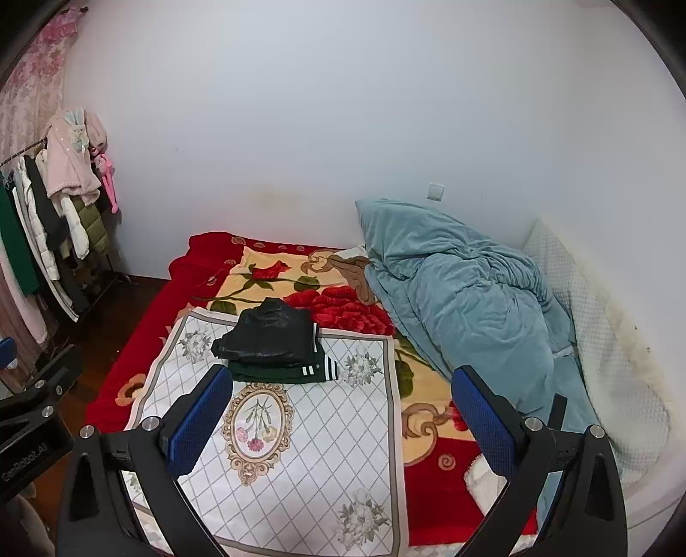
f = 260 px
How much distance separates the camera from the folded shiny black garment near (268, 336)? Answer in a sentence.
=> From the lens, the folded shiny black garment near (268, 336) is about 881 millimeters away.
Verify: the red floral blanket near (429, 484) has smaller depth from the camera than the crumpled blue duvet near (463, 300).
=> Yes
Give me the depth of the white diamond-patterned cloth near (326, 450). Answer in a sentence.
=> The range from the camera to the white diamond-patterned cloth near (326, 450) is 663 millimeters.
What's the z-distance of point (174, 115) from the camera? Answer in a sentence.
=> Looking through the camera, point (174, 115) is about 1009 millimeters away.
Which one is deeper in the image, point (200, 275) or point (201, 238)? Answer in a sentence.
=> Looking at point (201, 238) and point (200, 275), the one further back is point (201, 238).
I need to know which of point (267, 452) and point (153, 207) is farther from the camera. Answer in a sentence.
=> Comparing how far point (267, 452) and point (153, 207) are from the camera, the farther is point (153, 207).
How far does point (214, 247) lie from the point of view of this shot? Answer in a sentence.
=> Point (214, 247) has a depth from the camera of 1375 millimeters.
